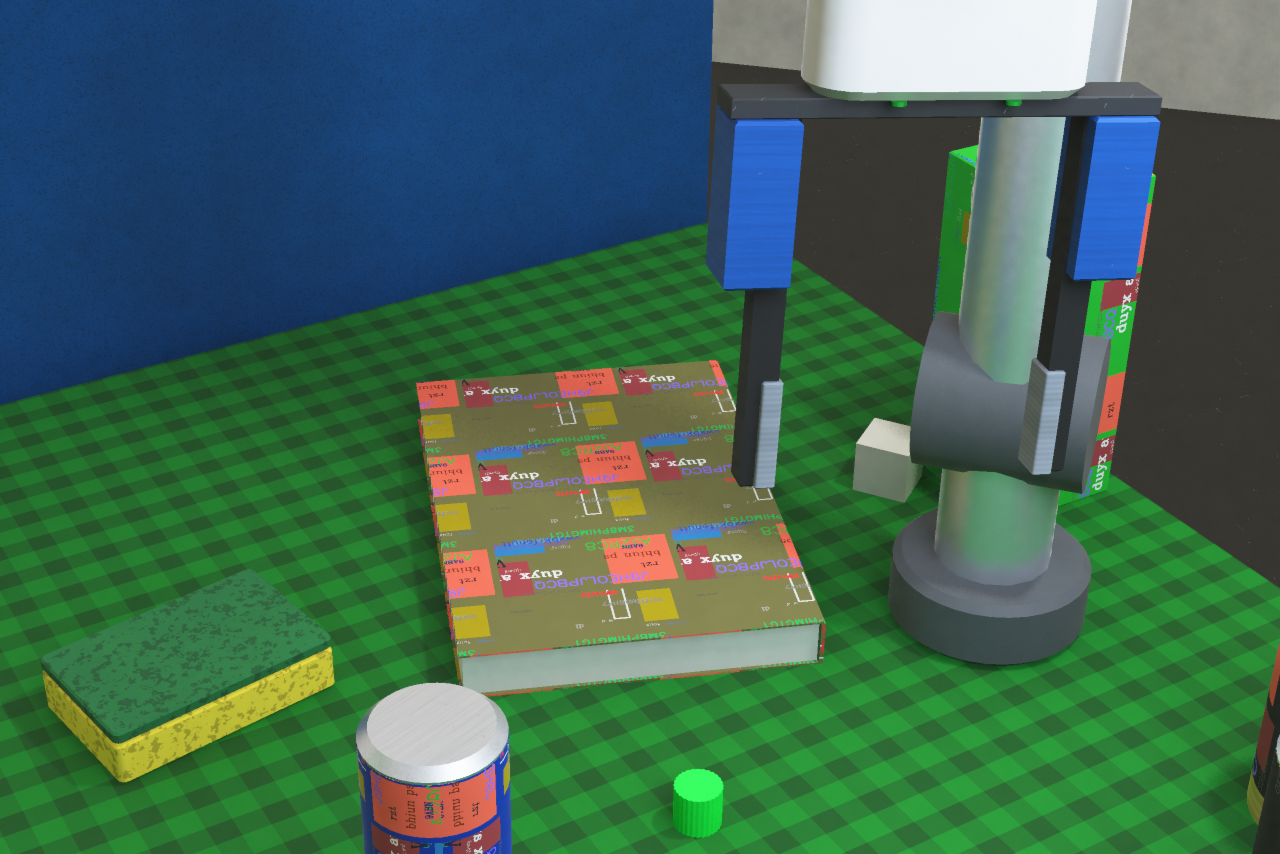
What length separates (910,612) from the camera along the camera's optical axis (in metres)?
0.968

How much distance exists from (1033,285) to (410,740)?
34.6 cm

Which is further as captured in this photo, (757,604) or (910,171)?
(910,171)

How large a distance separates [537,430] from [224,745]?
26.4cm

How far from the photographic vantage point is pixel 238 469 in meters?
1.099

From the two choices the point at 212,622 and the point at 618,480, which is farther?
the point at 618,480

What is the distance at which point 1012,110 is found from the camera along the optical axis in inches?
22.90

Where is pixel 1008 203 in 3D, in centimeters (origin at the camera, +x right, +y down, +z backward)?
(15.6, -9.4, -86.6)

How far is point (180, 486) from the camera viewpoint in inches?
42.67

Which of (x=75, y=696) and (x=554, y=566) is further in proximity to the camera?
(x=554, y=566)

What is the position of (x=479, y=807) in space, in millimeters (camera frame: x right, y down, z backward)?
(-55, 131, -706)

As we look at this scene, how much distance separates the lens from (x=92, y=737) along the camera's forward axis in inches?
35.03

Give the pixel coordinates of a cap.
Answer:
(697, 803)

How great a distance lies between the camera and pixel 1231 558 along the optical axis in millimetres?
1039

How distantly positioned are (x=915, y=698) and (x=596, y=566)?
0.164 metres

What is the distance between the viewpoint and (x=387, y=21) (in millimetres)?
1226

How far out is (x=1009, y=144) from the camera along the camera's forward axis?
85.6cm

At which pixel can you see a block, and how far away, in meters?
[885,461], 1.071 meters

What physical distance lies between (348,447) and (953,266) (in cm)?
34.0
